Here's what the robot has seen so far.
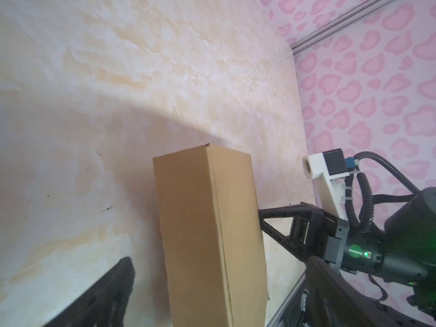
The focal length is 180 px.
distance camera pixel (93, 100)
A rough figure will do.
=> Approximately 17 cm.
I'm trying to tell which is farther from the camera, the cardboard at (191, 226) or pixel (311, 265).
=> The cardboard at (191, 226).
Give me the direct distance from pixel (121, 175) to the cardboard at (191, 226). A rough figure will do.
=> Approximately 10 cm.
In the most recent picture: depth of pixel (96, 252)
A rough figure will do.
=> Approximately 16 cm.
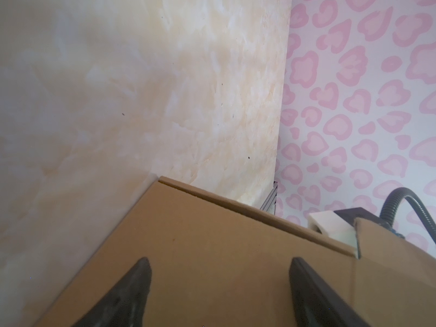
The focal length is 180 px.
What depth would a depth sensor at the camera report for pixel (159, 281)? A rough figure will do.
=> Approximately 11 cm.
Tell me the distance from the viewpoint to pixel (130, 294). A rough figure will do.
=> Approximately 7 cm.
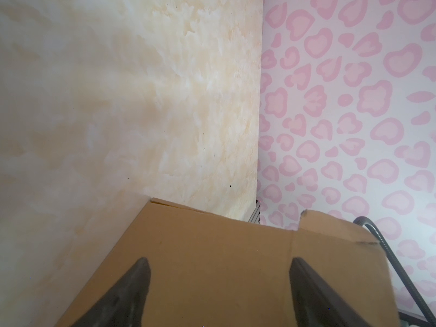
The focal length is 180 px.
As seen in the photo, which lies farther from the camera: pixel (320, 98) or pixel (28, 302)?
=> Pixel (320, 98).
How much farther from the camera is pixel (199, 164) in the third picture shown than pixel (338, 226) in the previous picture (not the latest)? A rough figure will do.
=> 16 cm.
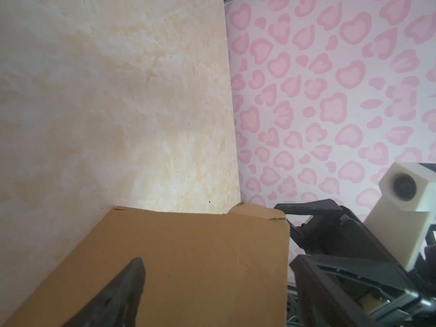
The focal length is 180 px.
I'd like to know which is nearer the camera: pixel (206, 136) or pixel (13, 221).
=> Pixel (13, 221).
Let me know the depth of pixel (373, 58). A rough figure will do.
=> Approximately 50 cm.
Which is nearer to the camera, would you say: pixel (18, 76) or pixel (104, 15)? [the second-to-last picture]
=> Pixel (18, 76).
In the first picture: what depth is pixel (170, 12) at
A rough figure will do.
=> Approximately 26 cm.
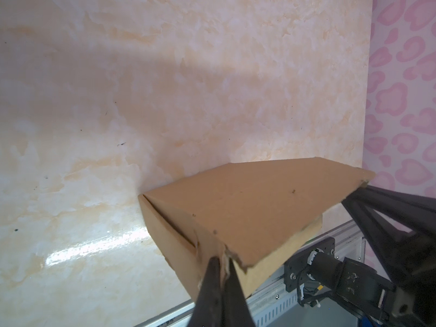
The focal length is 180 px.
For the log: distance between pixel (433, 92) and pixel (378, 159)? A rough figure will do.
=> Approximately 20 cm.
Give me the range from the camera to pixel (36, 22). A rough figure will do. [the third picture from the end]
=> Approximately 11 cm.
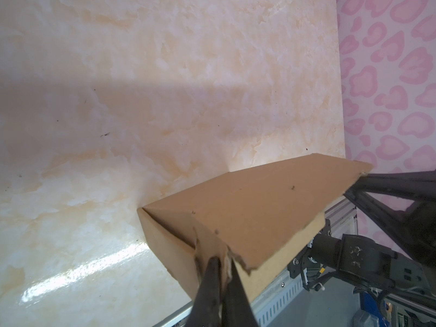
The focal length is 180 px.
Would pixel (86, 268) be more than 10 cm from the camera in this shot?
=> Yes.
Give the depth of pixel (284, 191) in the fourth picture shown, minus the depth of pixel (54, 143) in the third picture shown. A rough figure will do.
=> 57 cm.
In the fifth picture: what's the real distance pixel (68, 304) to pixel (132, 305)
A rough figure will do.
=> Approximately 7 cm.
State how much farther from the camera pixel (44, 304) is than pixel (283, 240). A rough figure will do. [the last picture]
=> Approximately 10 cm.
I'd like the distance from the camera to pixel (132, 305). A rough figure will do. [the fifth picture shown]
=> Approximately 25 cm.
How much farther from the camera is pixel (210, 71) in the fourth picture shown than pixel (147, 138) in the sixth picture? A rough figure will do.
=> 24 cm.
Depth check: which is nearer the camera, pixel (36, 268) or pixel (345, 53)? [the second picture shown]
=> Pixel (36, 268).
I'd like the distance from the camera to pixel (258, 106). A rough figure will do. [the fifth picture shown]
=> Approximately 34 cm.
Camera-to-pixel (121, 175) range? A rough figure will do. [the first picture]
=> Approximately 18 cm.
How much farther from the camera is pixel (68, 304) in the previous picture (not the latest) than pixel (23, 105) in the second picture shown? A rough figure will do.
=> 12 cm.
